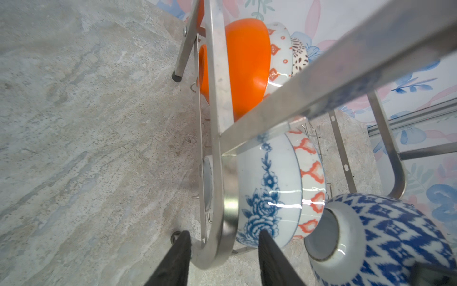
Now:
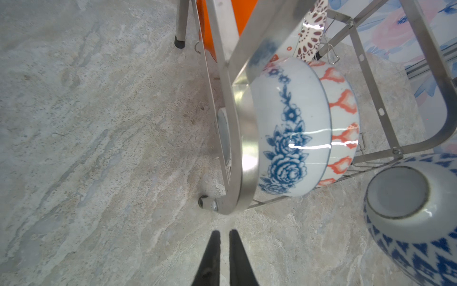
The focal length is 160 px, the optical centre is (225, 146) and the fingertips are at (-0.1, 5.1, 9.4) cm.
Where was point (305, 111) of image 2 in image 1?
[281, 180]
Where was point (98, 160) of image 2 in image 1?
[69, 184]
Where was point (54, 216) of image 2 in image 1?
[0, 246]
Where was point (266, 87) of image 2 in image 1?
[250, 151]
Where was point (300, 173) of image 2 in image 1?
[273, 233]
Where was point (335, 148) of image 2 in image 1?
[304, 214]
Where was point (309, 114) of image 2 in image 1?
[284, 183]
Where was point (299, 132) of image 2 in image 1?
[275, 198]
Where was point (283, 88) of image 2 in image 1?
[265, 155]
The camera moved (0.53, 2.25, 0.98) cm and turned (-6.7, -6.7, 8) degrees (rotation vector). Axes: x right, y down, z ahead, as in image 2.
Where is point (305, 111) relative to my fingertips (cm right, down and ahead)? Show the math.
In image 1: (281, 180)
Lens distortion: small, but non-square pixels can throw off triangulation
Depth ~ 9.7 cm
Right of the camera = (x - centre x) * depth / focal length = (305 - 225) * 9.7 / 160 = 4.8 cm
Down from the camera = (y - centre y) * depth / focal length = (111 - 146) * 9.7 / 160 = -2.1 cm
From the fingertips = (right, down, depth) - fingertips = (4.8, -2.1, 9.7) - (-0.1, 5.1, 9.4) = (4.9, -7.2, 0.3) cm
Would the fingertips close on that exact spot? no
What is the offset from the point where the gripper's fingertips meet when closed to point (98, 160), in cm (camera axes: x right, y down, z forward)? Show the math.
In image 1: (69, 184)
Lens distortion: small, but non-square pixels can throw off triangulation
Depth ~ 18.3 cm
Right of the camera = (x - centre x) * depth / focal length = (98 - 225) * 18.3 / 160 = -14.5 cm
Down from the camera = (y - centre y) * depth / focal length = (160 - 146) * 18.3 / 160 = 1.6 cm
From the fingertips = (right, down, depth) - fingertips = (-14.5, 1.6, 18.3) - (-0.1, 5.1, 9.4) = (-14.4, -3.5, 8.9) cm
Would the fingertips close on that exact spot? no
